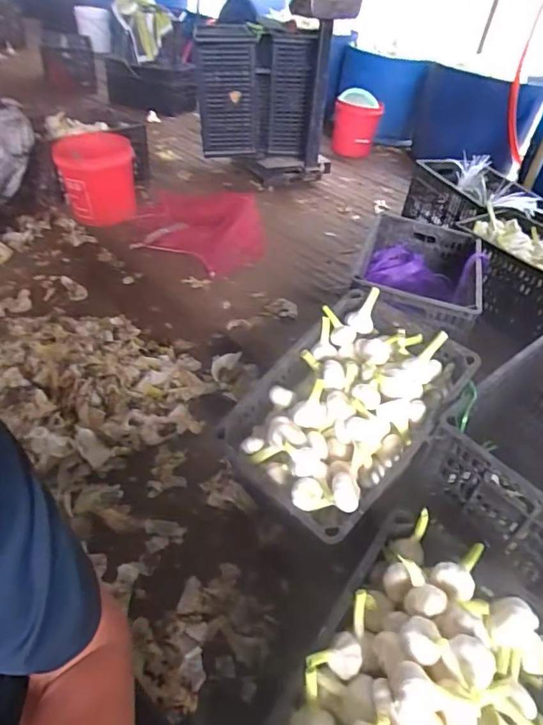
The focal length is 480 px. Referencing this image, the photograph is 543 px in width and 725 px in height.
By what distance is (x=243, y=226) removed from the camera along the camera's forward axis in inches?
59.04

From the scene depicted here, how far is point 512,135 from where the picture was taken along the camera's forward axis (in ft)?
7.211

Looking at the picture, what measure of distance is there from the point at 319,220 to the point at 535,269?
780 millimetres

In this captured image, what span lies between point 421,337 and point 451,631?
1.665 feet

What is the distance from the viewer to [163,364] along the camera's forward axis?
118.0 cm

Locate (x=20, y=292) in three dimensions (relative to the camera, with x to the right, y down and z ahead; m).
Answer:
(-0.737, -0.206, 1.403)

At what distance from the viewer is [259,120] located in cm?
176.5

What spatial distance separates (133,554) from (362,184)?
5.643 ft

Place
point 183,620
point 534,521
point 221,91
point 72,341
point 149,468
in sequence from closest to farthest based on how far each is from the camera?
point 534,521
point 183,620
point 149,468
point 72,341
point 221,91

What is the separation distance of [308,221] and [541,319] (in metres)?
0.858

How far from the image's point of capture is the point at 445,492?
88.9cm

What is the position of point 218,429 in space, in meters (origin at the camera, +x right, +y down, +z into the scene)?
(-0.099, 0.124, 0.884)

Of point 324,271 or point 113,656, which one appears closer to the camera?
point 113,656

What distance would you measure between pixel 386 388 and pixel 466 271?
53.7 cm

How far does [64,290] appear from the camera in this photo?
1.425 m

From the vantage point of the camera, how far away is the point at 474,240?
130.1 centimetres

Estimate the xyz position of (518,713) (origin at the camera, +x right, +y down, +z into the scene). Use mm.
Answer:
(300, 425, 579)

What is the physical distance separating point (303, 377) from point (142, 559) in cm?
46.1

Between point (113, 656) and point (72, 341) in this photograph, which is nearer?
point (113, 656)

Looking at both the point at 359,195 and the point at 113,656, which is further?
the point at 359,195

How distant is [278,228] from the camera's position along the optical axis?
5.552 ft

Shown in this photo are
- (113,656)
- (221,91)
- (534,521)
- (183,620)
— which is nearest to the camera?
(113,656)

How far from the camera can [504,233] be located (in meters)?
1.339
